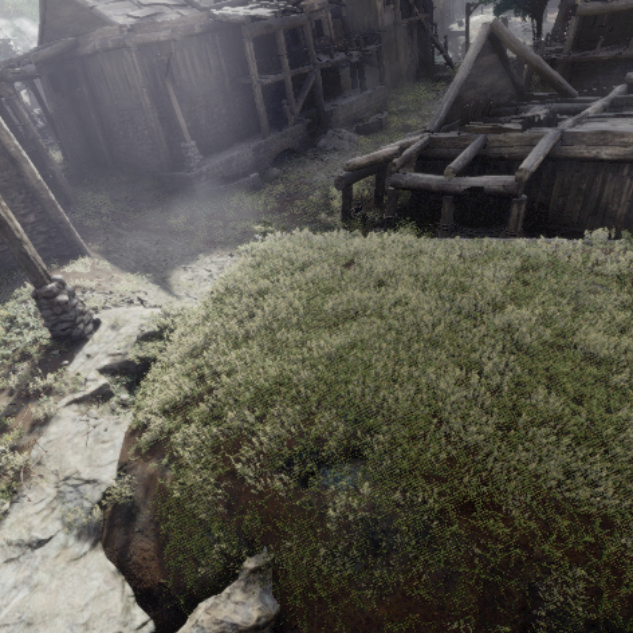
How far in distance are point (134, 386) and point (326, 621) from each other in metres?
5.67

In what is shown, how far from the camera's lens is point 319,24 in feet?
92.8

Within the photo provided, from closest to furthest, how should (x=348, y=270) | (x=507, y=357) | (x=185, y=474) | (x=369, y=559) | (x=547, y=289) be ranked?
(x=369, y=559) < (x=185, y=474) < (x=507, y=357) < (x=547, y=289) < (x=348, y=270)

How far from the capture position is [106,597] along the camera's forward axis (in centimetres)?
477

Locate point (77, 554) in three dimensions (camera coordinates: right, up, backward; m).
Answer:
(-3.06, -3.05, -5.18)

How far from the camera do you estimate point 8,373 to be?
27.2 feet

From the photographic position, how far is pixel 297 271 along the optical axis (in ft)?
27.2

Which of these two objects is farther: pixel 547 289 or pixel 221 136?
pixel 221 136

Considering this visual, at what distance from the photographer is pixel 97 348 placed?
28.6 ft

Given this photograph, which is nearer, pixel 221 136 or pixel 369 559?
pixel 369 559

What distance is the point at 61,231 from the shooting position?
45.8 feet

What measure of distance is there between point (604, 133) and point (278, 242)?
415 inches

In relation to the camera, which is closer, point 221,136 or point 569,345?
point 569,345

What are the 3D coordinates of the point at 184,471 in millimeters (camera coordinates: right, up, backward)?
(-1697, -1997, -5322)

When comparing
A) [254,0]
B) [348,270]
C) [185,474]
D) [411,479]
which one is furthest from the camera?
[254,0]

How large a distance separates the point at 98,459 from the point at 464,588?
5.30m

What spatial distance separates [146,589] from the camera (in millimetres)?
4955

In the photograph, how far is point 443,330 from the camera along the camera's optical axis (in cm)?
632

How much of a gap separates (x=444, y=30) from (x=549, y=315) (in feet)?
257

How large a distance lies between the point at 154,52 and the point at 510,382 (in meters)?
19.9

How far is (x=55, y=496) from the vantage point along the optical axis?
18.9 feet

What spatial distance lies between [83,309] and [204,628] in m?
7.23

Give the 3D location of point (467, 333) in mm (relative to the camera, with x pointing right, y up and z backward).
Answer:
(2121, -258, -6113)
